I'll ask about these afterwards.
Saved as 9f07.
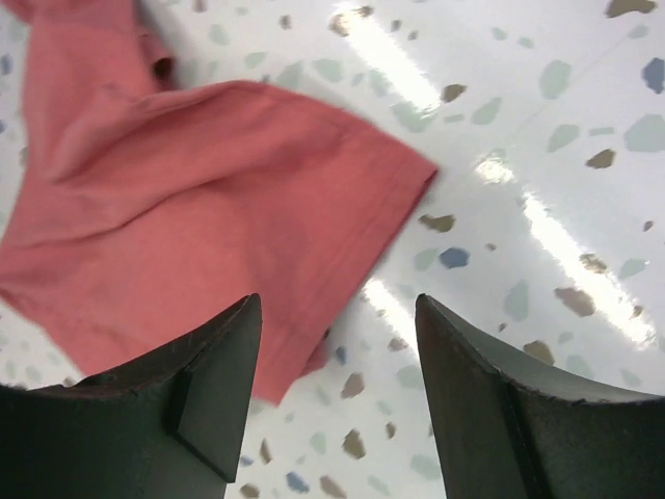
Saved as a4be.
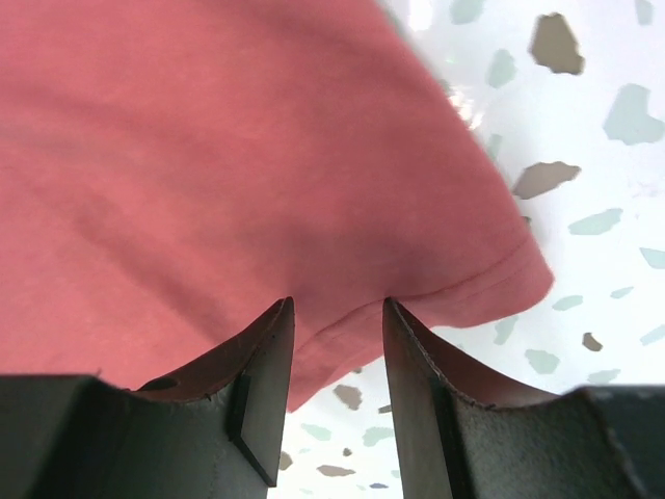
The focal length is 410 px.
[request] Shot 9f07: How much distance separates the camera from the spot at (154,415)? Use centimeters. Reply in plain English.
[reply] Along the camera's viewing axis, the spot at (154,415) is 6.5 centimetres out.
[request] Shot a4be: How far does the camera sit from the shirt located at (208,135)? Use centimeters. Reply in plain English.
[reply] The camera sees the shirt located at (208,135) at a depth of 12.8 centimetres.
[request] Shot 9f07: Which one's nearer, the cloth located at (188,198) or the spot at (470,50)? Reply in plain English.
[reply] Measured from the camera, the closer of the cloth located at (188,198) and the spot at (470,50) is the spot at (470,50).
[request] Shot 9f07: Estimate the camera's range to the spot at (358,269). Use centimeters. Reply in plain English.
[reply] In camera coordinates, the spot at (358,269) has a depth of 25.0 centimetres.
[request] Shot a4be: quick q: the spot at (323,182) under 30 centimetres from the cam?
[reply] yes
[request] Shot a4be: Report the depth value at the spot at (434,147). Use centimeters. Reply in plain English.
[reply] Measured from the camera, the spot at (434,147) is 12.5 centimetres away.
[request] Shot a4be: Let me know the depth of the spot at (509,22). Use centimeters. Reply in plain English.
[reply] Seen from the camera, the spot at (509,22) lies at a depth of 10.9 centimetres.
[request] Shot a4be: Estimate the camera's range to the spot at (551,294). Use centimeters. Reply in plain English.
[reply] The spot at (551,294) has a depth from the camera of 16.3 centimetres.
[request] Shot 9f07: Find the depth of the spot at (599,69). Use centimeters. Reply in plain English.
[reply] The range from the camera to the spot at (599,69) is 19.7 centimetres.
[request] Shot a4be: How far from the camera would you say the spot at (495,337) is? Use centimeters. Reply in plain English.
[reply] Relative to the camera, the spot at (495,337) sits at a depth of 17.7 centimetres.
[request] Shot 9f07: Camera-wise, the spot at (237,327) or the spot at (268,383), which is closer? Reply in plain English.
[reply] Weighing the spot at (237,327) against the spot at (268,383) for camera distance, the nearer is the spot at (237,327).
